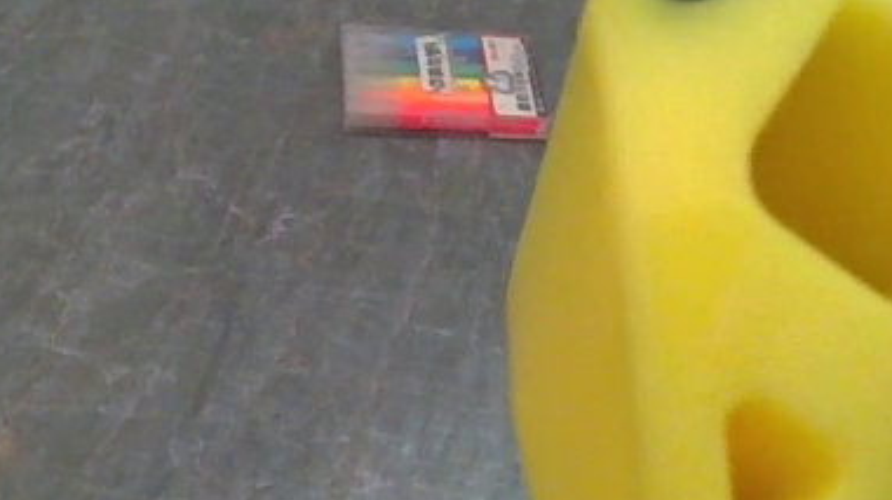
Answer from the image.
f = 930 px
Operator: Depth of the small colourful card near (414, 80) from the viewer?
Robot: Roughly 62 cm.
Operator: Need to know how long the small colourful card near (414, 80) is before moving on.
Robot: I make the small colourful card near (414, 80) about 13 cm.
